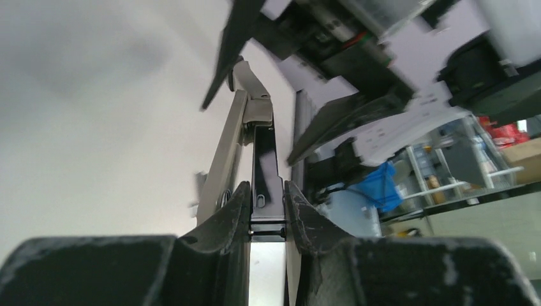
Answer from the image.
The distance between the lens and point (x=520, y=251) is 339.6 centimeters.
From the viewpoint of this photo, point (x=352, y=80) is 21.5 centimeters away.
Of point (x=452, y=196) and point (x=112, y=125), the camera is closer to point (x=112, y=125).
In terms of distance to the camera, between point (x=205, y=227) and point (x=439, y=242) the larger belongs to point (x=205, y=227).
As far as I can tell, point (x=434, y=159) is 386.4 centimeters from the camera.
The real-world distance between point (x=112, y=125) and point (x=205, y=227) is approximately 24.2 centimeters.
